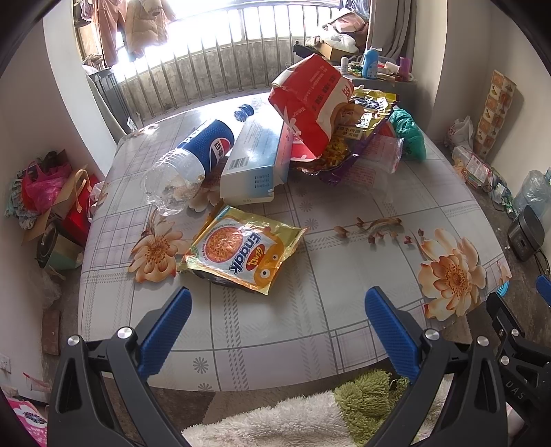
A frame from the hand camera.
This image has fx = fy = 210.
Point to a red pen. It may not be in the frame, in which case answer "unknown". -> unknown
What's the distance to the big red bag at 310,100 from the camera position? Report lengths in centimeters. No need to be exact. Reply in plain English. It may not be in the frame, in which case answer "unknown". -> The distance from the camera to the big red bag at 310,100 is 20 cm.
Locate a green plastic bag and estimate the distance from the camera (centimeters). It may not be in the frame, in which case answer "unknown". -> 406,134, 25 cm
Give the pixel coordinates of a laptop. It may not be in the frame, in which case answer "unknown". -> unknown
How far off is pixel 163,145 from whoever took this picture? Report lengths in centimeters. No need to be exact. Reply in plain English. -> Seen from the camera, pixel 163,145 lies at a depth of 36 cm.
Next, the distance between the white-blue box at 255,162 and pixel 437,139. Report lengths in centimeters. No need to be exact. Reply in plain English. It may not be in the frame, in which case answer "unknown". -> Taking depth into account, the white-blue box at 255,162 and pixel 437,139 are 156 cm apart.
